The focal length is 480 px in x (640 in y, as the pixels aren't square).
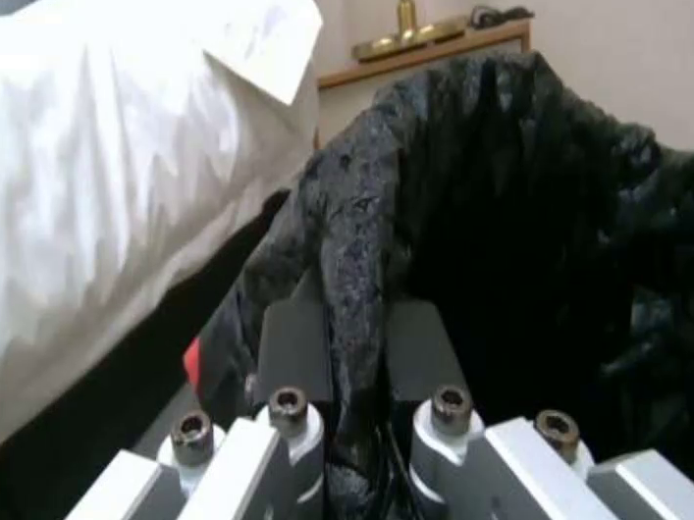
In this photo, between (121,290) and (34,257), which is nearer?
(34,257)

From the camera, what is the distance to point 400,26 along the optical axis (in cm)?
98.0

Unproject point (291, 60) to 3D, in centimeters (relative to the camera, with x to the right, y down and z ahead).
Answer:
(-7.9, -20.5, 66.3)

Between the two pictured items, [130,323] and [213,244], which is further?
[213,244]

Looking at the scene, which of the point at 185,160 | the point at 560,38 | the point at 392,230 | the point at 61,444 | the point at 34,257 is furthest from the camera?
the point at 560,38

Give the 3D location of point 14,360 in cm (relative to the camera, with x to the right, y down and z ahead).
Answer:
(-23.7, 5.3, 31.6)

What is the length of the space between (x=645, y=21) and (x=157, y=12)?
3.181 feet

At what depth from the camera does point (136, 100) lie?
1.661 ft

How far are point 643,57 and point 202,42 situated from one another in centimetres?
92.2

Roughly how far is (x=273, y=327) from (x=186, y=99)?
52.0 centimetres

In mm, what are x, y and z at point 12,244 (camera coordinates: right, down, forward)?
(-246, -9, 329)

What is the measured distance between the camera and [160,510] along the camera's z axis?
0.081 meters

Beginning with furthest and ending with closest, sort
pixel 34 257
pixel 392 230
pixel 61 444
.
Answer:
pixel 61 444 > pixel 34 257 > pixel 392 230

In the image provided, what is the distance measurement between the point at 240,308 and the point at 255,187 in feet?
1.935

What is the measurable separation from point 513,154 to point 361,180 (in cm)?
6.9

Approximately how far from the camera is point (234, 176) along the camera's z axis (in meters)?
0.656

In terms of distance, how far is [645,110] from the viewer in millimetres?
1105

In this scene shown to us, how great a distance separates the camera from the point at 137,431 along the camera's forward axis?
0.526 m

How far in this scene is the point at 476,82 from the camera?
0.571 ft

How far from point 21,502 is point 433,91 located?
41.2 centimetres

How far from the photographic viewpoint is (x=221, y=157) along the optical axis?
62.7 centimetres

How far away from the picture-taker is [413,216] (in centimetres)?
16.1
